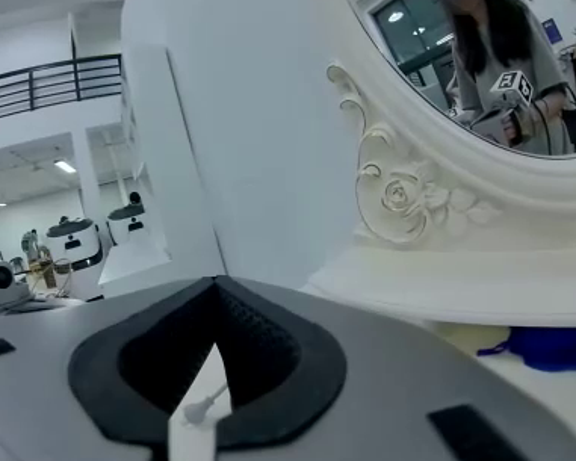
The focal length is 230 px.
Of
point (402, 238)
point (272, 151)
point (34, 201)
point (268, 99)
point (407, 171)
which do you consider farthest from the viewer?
point (34, 201)

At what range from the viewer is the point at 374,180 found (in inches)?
14.77

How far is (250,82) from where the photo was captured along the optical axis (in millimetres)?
525

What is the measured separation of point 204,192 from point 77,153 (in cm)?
264.8

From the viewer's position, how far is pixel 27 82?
141.1cm

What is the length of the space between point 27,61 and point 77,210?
127.27 inches

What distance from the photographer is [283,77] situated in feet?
1.461

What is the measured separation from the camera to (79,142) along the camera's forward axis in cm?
203.2

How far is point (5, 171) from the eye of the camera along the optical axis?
192.3 cm

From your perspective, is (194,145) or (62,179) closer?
(194,145)

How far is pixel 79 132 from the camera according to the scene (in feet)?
6.566

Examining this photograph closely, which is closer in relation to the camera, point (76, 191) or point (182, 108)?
point (182, 108)

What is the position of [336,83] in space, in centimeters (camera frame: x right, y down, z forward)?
(9.5, -23.7, 34.3)

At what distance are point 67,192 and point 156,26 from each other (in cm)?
470.6

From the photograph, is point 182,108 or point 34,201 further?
point 34,201

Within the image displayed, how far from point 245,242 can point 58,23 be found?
16.872 feet

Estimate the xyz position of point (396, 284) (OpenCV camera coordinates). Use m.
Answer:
(0.144, 0.075, 0.316)

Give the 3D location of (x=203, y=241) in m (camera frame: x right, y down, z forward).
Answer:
(-0.399, 0.063, 1.067)

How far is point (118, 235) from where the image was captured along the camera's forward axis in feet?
6.184

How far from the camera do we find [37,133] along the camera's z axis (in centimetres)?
162.8

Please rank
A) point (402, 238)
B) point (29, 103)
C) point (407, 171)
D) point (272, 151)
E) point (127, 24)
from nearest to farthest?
point (407, 171) < point (402, 238) < point (272, 151) < point (127, 24) < point (29, 103)

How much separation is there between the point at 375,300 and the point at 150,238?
1659 millimetres

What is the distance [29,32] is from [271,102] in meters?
5.159
